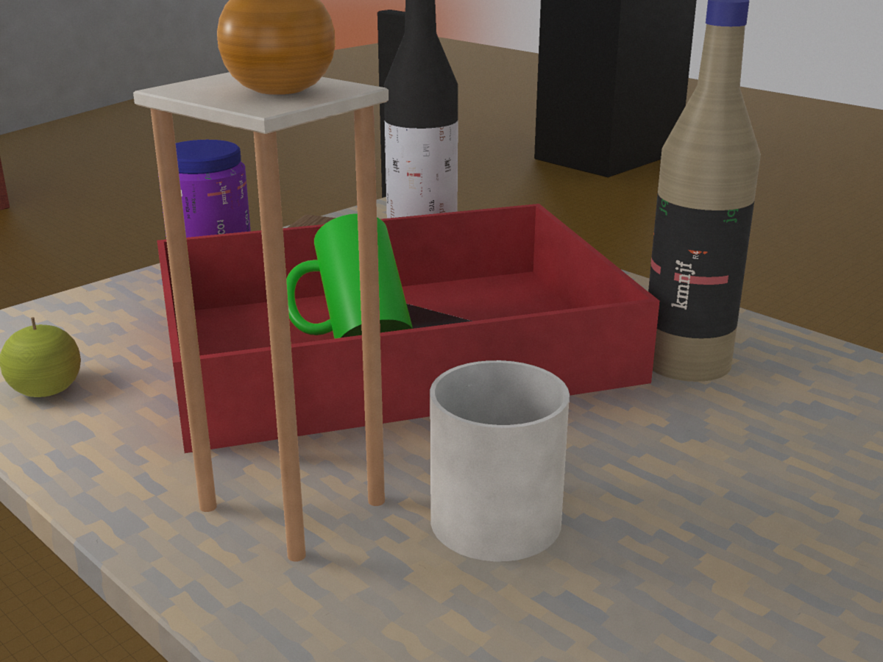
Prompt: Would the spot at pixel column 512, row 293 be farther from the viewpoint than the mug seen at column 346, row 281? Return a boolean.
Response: true

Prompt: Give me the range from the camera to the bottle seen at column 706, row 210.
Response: 78.0 centimeters

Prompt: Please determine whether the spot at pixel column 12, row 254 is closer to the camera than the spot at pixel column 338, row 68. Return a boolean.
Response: true

